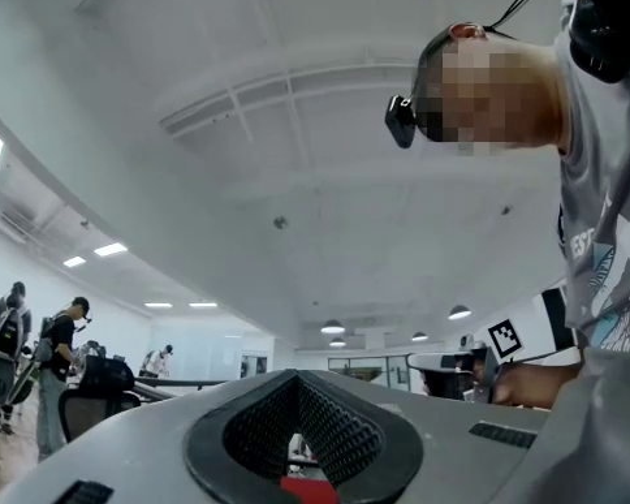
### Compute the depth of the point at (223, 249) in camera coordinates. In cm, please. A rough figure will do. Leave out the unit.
319

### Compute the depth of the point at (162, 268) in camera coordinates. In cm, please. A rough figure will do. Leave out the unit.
195

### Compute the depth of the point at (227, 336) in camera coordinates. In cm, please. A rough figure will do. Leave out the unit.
596

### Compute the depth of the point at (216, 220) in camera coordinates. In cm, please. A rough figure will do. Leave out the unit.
302

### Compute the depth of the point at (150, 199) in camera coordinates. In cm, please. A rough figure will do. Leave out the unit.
179

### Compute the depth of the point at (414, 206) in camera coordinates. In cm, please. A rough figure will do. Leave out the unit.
357

